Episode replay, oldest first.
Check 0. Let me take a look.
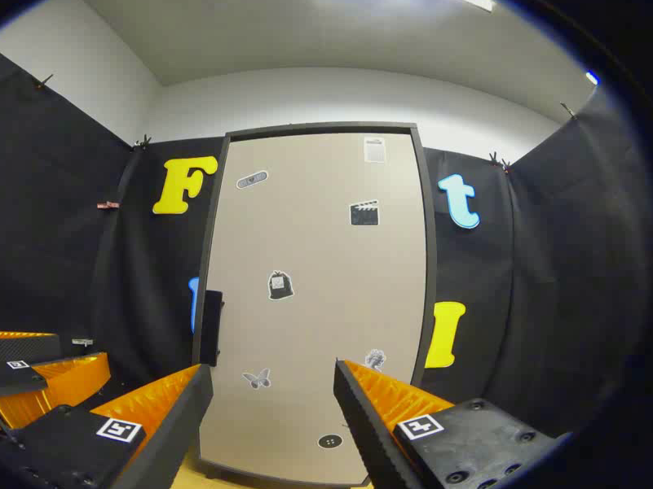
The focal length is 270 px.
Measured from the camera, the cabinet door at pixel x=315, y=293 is 0.392 meters away.
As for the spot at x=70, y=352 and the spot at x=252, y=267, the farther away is the spot at x=70, y=352.
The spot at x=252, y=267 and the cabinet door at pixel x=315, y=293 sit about 0.116 meters from each other.
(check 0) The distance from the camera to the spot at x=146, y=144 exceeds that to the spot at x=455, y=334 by 0.245 meters.
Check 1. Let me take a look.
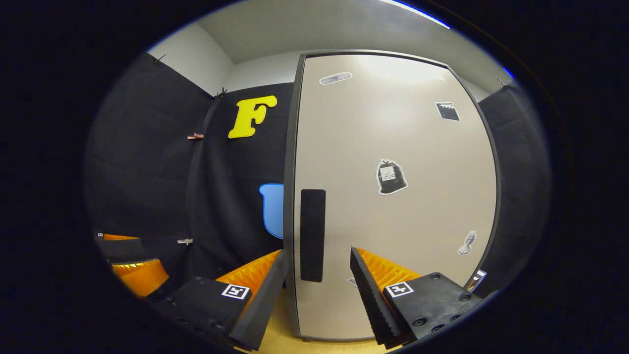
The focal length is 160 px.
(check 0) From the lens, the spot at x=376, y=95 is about 1.746 meters away.
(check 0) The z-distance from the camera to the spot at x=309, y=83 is 1.715 meters.
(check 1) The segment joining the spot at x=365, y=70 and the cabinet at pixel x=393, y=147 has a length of 0.197 meters.
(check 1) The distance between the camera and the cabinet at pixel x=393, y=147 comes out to 0.197 meters.
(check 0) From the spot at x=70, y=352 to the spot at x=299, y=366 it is 0.943 meters.
